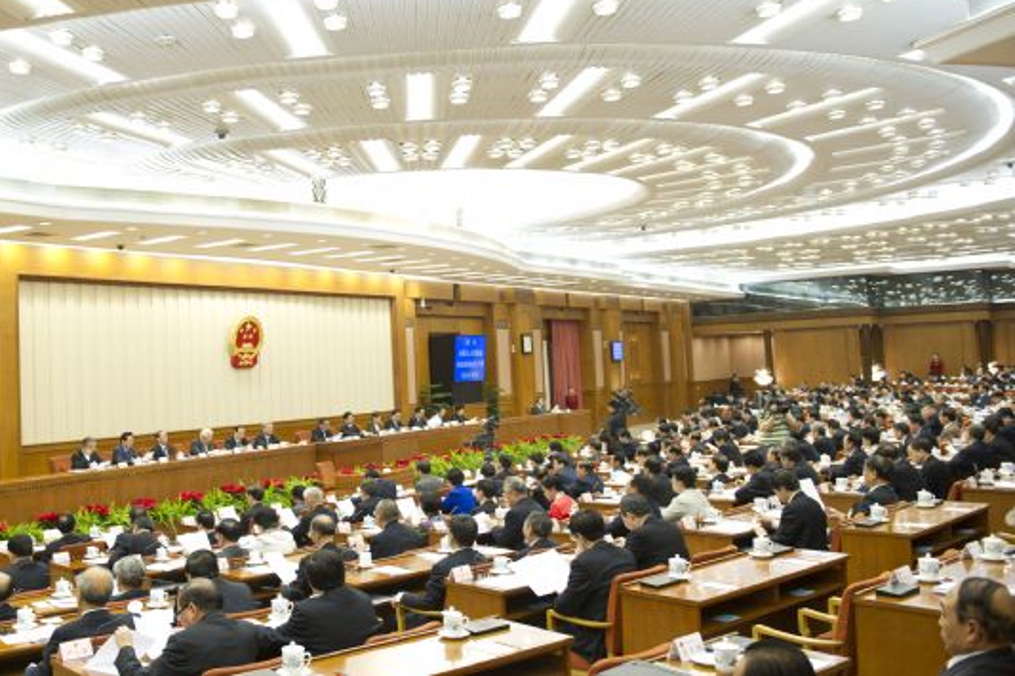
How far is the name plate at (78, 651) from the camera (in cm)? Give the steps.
Opposite edges: (57, 655), (94, 648)
Actual size ≈ 17.8 cm
Size in the image = √((94 - 57)² + (655 - 648)²) = 38 px
Focal length ≈ 950 px
Depth = focal length × actual size / size in the image = 950 × 17.8 / 38 = 445.0 cm
